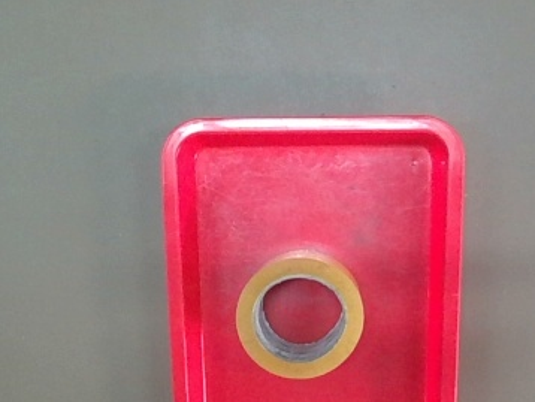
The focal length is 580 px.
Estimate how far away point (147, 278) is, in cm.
55.7
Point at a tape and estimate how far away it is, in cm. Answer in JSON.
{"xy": [289, 359], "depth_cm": 52.2}
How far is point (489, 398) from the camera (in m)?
0.562
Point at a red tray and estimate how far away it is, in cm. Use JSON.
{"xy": [351, 198], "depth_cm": 53.5}
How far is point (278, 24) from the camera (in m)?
0.513
